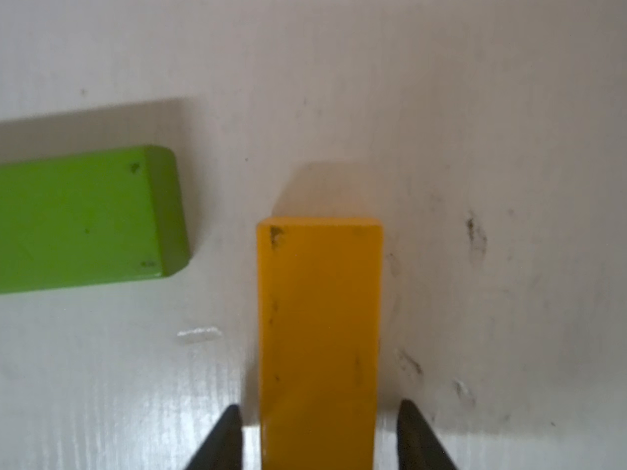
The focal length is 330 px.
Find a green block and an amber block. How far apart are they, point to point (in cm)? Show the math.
Green block: at (50, 221), depth ≈ 7.5 cm
Amber block: at (318, 328), depth ≈ 7.3 cm
Offset in the image plane ≈ 6.4 cm
Depth offset = 7.5 - 7.3 = 0.2 cm
Total distance = sqrt(offset in the image plane^2 + depth offset^2) = sqrt(6.4^2 + 0.2^2) = 6.4 cm
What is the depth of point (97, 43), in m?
0.082
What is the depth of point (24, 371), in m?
0.097
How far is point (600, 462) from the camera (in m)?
0.099
